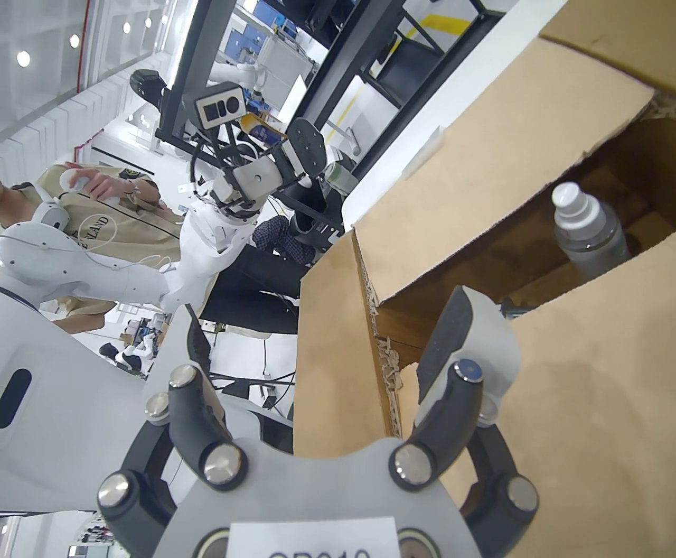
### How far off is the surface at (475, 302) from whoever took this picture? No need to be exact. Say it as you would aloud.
Nine centimetres.

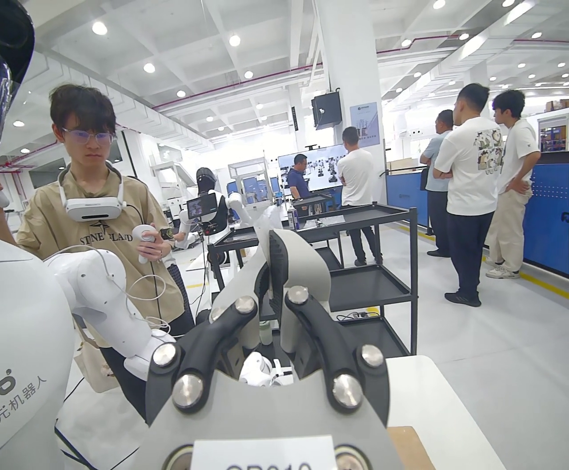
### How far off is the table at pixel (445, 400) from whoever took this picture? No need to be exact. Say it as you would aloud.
Fifty-six centimetres.

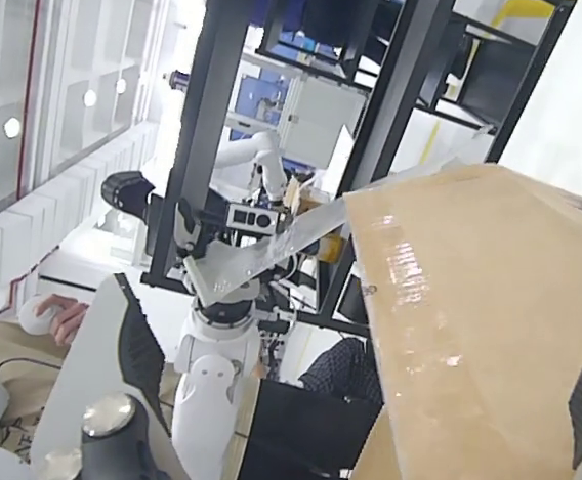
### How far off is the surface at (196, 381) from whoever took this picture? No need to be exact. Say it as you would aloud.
Sixty-four centimetres.

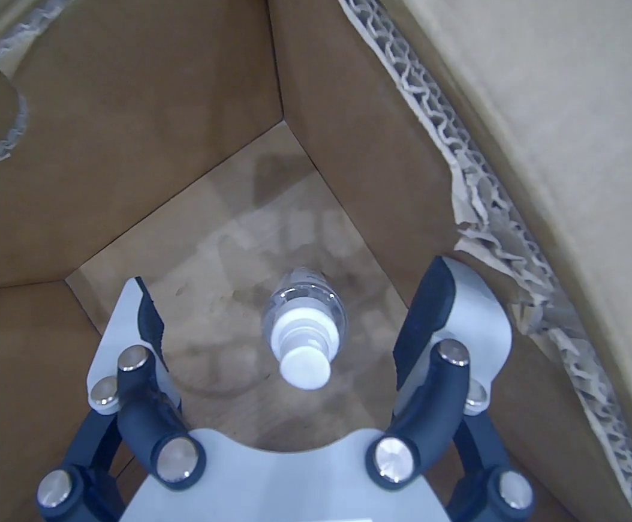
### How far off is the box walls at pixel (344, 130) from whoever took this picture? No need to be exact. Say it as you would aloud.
Thirteen centimetres.

